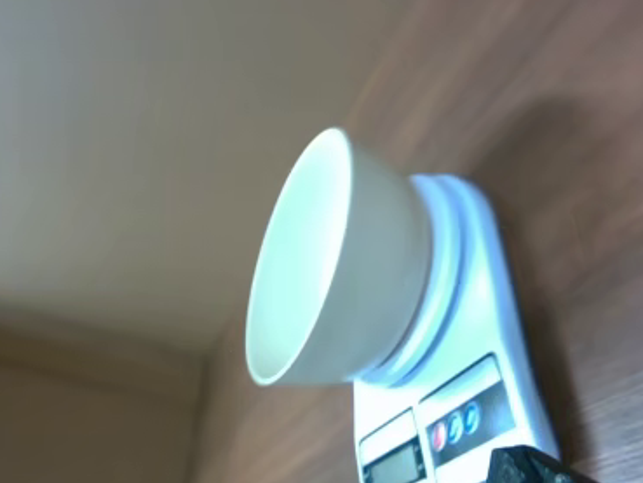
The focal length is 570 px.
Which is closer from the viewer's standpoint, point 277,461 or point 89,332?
point 277,461

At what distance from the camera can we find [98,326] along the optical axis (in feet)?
3.471

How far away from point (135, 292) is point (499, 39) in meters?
0.749

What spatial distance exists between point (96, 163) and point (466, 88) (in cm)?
50.6

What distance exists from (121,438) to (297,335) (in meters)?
0.722

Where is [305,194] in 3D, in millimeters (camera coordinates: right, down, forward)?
(-13, -35, 428)

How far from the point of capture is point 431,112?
0.481 meters

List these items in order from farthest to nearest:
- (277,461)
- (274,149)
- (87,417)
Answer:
(87,417), (274,149), (277,461)

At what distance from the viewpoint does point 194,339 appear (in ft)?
3.552

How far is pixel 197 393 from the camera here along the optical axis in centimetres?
108.0

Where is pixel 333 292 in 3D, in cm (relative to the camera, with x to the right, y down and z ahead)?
(0.5, 2.6, 29.0)

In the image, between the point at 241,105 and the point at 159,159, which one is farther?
the point at 159,159

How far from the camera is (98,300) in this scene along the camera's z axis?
38.96 inches

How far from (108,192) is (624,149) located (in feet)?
2.188

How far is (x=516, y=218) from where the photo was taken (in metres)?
0.341

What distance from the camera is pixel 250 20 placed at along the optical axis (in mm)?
590

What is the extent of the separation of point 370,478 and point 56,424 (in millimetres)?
786

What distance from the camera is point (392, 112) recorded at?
1.825ft

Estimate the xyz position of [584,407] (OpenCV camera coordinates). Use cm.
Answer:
(11.1, 7.1, 26.0)

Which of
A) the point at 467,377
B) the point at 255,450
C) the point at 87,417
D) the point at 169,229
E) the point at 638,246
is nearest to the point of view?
the point at 638,246

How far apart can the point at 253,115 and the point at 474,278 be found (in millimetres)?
436

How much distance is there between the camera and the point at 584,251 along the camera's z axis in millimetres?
288

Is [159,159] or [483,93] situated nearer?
[483,93]
